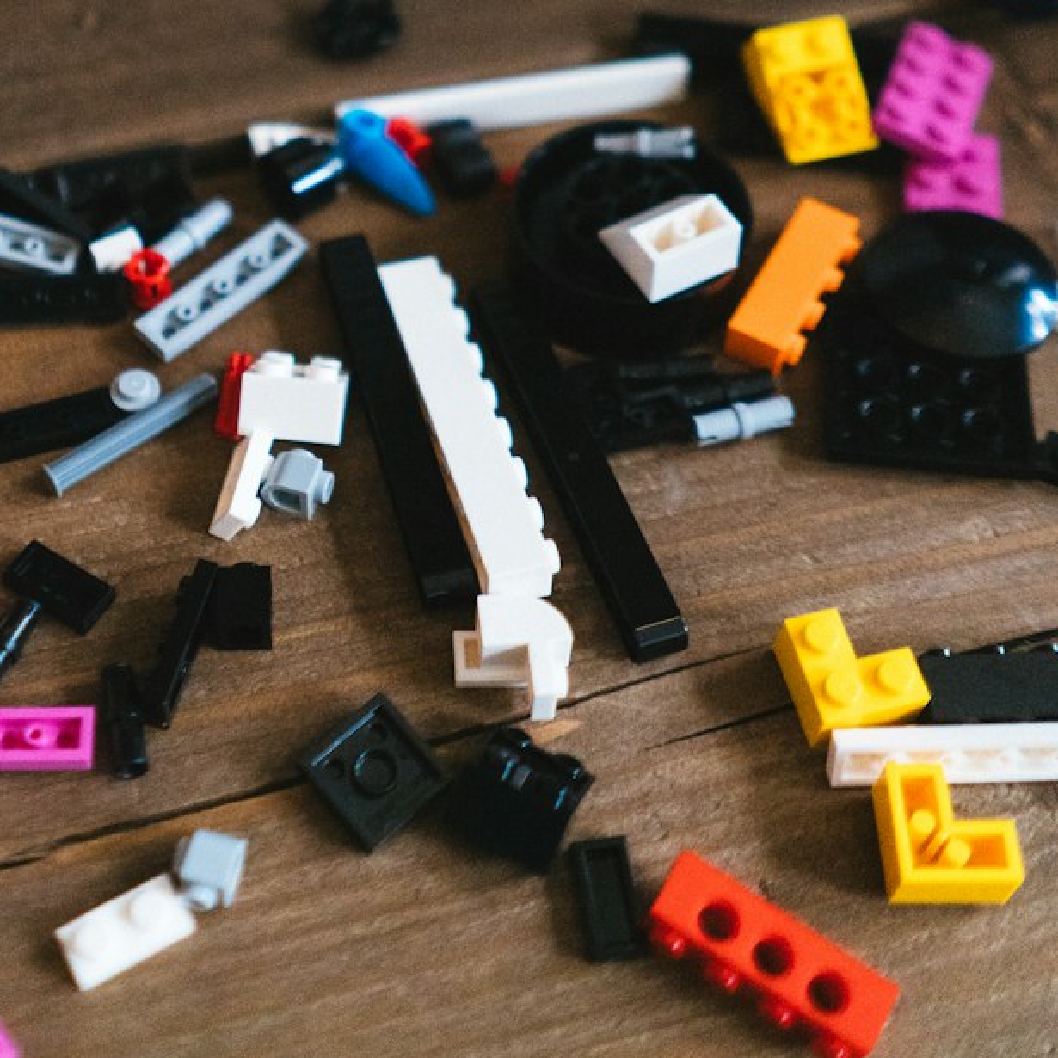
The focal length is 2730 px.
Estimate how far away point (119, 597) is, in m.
0.373
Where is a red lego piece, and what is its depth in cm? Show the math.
Pixel: (771, 959)
Opposite edges: (663, 885), (879, 1031)
Apparent span = sqrt((879 - 663)**2 + (1031 - 885)**2) = 261 px
Real span ~ 3.3 cm
Depth = focal length * real span / apparent span = 2730 * 3.3 / 261 = 34.5 cm
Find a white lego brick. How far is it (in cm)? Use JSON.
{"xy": [1008, 750], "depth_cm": 36.2}
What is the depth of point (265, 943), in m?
0.344
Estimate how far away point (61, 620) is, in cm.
37.0
